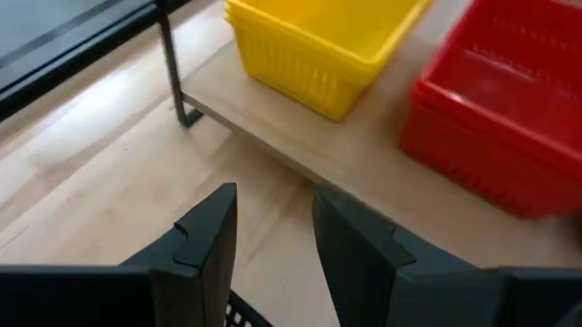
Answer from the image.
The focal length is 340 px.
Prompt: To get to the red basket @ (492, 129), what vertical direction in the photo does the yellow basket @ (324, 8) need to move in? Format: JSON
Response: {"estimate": "down"}

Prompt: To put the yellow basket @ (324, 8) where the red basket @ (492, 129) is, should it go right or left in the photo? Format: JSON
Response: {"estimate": "right"}

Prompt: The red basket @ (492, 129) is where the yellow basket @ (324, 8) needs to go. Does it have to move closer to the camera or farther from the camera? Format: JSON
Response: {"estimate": "closer"}

